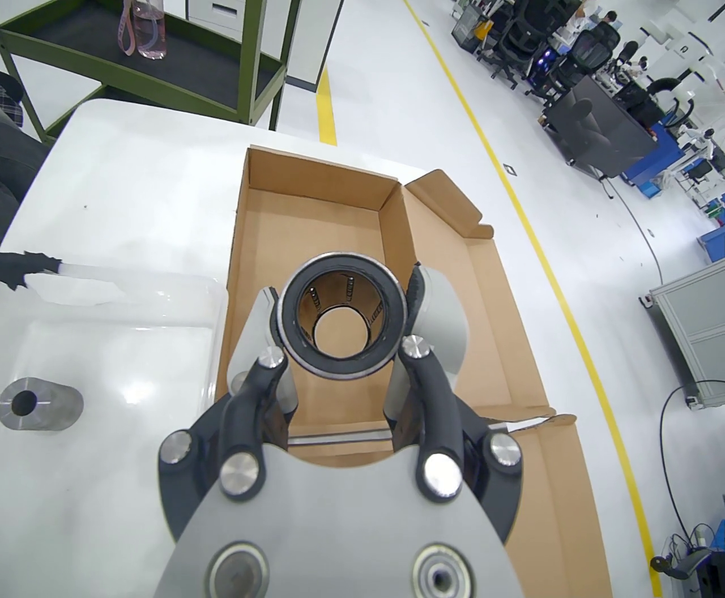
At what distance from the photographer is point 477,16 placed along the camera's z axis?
128.12 inches

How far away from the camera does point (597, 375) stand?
1468 millimetres

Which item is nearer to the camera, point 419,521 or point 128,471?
point 419,521

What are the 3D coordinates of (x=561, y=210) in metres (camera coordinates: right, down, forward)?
(1.787, -0.662, 2.263)

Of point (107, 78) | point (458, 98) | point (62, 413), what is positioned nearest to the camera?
point (62, 413)

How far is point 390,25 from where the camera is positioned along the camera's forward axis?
2.777 m

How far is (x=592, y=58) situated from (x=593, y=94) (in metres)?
0.749

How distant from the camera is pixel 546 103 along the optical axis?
363.9 cm

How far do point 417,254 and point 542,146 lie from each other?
3556mm

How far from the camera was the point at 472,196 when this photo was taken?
176.8 cm

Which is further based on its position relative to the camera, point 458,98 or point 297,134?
point 458,98

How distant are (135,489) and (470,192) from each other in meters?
1.997

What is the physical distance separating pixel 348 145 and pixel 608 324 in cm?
209.1

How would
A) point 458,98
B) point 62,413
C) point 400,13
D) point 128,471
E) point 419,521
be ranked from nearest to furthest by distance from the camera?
1. point 419,521
2. point 62,413
3. point 128,471
4. point 458,98
5. point 400,13

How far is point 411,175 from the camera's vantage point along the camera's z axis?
0.530m

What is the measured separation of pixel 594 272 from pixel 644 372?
0.777 m

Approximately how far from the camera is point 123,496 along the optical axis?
211 mm

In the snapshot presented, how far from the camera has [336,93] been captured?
1753 mm

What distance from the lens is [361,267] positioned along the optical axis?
0.116 meters

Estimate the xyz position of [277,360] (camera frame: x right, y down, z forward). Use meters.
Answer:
(-0.025, 0.024, 0.088)

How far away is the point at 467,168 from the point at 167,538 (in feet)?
7.376

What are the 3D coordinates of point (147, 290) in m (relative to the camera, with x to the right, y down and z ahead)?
(-0.169, 0.002, 0.217)

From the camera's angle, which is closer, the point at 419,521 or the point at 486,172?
the point at 419,521
